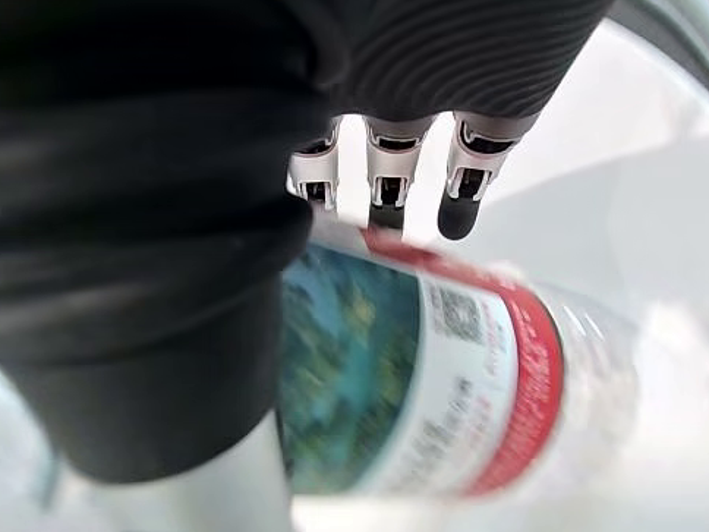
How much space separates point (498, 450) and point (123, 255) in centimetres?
9.8

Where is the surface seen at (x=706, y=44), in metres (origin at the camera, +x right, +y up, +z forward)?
(0.248, 0.156, 0.301)

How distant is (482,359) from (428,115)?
0.058 metres

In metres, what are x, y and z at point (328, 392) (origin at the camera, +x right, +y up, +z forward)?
(-0.005, -0.027, 0.093)

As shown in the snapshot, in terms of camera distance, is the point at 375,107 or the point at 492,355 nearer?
the point at 375,107

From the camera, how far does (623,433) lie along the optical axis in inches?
5.37

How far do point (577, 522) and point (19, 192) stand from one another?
7.23 inches

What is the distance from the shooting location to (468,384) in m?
0.102

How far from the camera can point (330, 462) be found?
9.5 cm

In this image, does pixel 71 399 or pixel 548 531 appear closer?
pixel 71 399

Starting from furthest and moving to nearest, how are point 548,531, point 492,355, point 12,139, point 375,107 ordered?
point 548,531
point 492,355
point 375,107
point 12,139

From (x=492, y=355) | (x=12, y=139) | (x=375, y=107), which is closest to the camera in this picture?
(x=12, y=139)

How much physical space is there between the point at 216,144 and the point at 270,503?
2.39 inches

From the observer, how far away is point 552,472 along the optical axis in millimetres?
122

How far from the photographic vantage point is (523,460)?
11.4cm

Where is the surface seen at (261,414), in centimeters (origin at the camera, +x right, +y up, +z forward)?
(-1.4, -2.3, 6.9)

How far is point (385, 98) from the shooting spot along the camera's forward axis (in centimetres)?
7.5

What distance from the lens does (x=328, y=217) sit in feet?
0.376

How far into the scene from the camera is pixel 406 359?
96 millimetres

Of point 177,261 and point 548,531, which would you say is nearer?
point 177,261

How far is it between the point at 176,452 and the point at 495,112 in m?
0.082

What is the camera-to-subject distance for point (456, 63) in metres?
0.068

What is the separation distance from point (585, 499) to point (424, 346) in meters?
0.113
